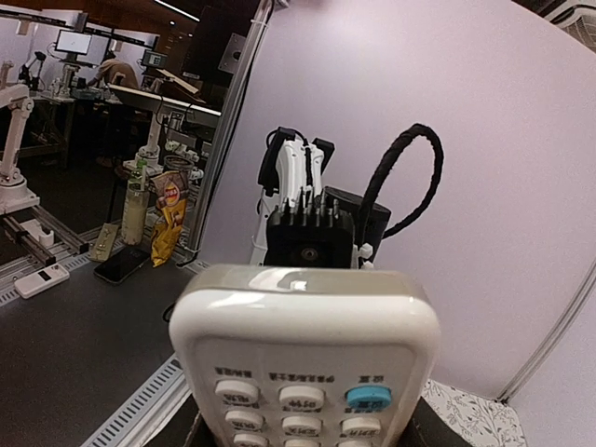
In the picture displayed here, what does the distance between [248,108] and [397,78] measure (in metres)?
0.353

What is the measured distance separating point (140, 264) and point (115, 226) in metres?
0.195

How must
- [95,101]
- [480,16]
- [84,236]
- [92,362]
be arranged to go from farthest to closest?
[95,101], [84,236], [480,16], [92,362]

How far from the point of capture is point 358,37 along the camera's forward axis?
24.42 inches

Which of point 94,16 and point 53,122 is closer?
point 53,122

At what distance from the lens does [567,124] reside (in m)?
0.535

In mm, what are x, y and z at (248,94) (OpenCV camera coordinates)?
(-123, -305, 715)

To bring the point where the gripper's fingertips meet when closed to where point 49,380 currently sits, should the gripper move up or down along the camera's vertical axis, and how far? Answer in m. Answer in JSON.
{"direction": "down", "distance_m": 0.206}

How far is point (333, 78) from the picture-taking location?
2.162ft

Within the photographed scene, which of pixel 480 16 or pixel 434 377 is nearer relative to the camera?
pixel 480 16

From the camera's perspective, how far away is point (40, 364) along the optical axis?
37.4 centimetres

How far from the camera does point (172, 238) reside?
78.5cm

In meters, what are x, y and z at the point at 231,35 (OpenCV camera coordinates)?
(-0.187, -0.510, 0.758)

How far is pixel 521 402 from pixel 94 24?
5361mm

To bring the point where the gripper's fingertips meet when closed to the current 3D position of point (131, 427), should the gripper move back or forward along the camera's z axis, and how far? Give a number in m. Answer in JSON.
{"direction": "forward", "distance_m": 0.272}

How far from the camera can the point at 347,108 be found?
0.669 meters

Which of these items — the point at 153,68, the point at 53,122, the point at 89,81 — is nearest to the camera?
the point at 53,122

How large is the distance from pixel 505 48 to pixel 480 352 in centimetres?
77.1

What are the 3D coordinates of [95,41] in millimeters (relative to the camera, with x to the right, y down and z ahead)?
(-2445, -2158, 2834)

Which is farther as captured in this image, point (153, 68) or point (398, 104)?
point (153, 68)

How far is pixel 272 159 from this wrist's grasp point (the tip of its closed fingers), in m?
0.412

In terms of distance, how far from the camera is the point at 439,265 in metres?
0.702

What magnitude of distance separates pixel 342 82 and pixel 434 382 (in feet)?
2.539

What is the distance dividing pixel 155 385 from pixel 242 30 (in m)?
0.870

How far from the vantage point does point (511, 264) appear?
0.652 m

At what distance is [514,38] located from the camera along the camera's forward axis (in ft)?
1.718

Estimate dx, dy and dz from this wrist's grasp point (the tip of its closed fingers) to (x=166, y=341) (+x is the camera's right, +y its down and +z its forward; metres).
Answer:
(-0.265, 0.184, 0.467)
